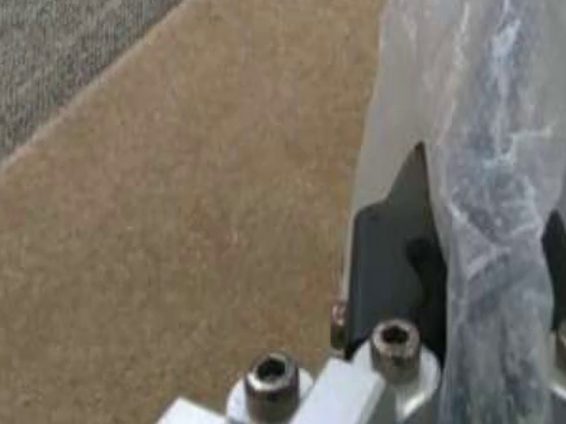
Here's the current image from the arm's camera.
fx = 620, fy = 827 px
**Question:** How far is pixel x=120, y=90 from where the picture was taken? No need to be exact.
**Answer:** 48 centimetres.

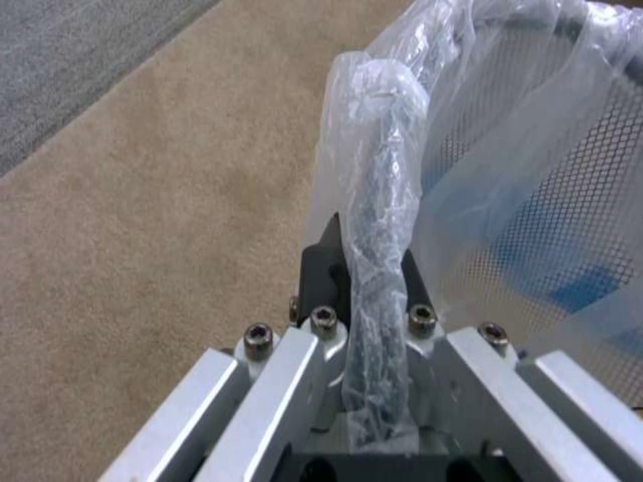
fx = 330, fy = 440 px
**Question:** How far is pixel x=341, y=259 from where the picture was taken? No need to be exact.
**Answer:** 11 centimetres.

